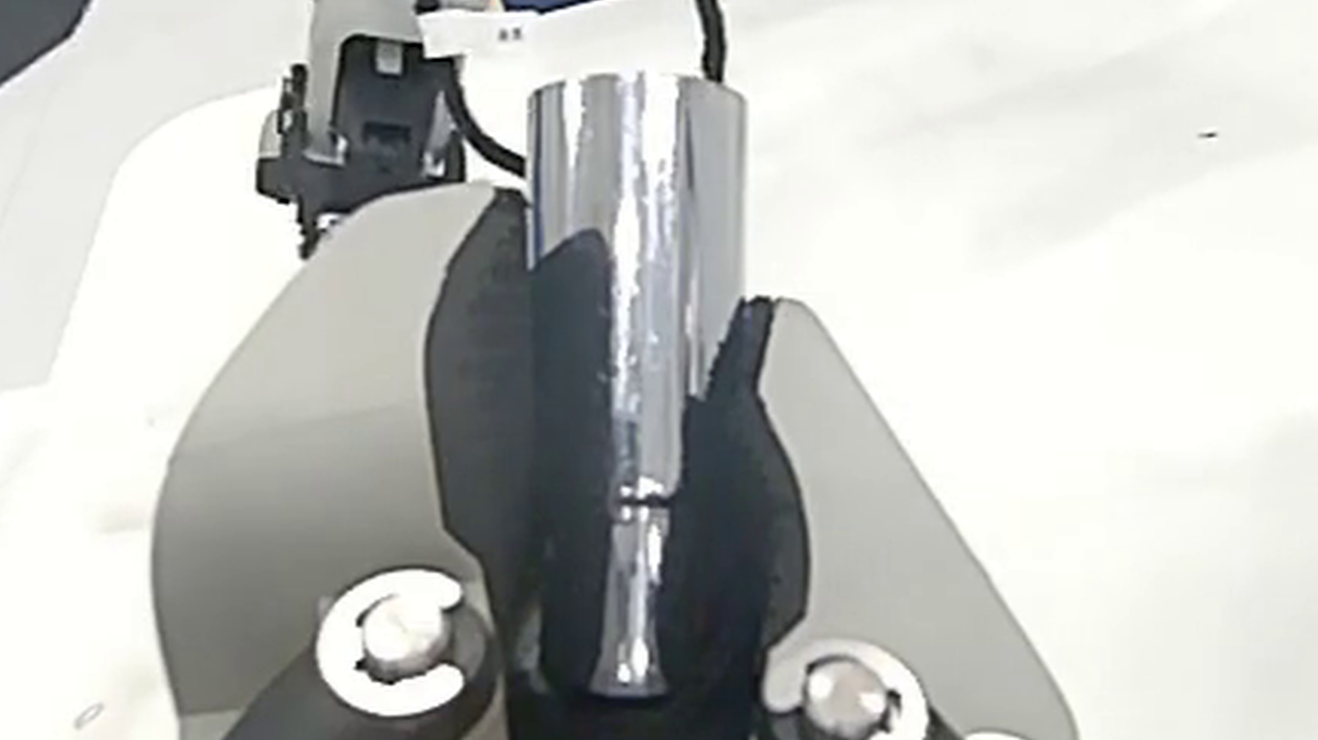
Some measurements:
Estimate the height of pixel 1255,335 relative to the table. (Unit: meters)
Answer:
0.000 meters.
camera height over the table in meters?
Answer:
0.364 meters.
